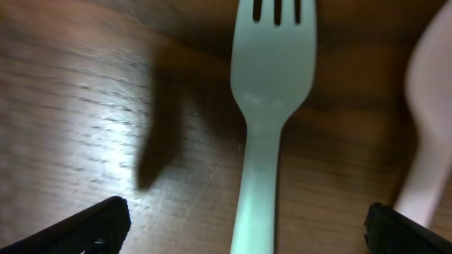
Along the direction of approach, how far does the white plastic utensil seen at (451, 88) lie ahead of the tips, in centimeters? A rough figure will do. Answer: 2 centimeters
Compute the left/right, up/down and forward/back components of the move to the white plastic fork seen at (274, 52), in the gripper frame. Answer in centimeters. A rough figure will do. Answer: Right: 1 centimeter, up: 6 centimeters, forward: 2 centimeters
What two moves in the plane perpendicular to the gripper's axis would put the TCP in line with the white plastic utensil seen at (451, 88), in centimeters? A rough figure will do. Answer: Right: 8 centimeters, up: 4 centimeters
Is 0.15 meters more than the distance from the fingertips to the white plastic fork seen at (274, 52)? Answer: Yes
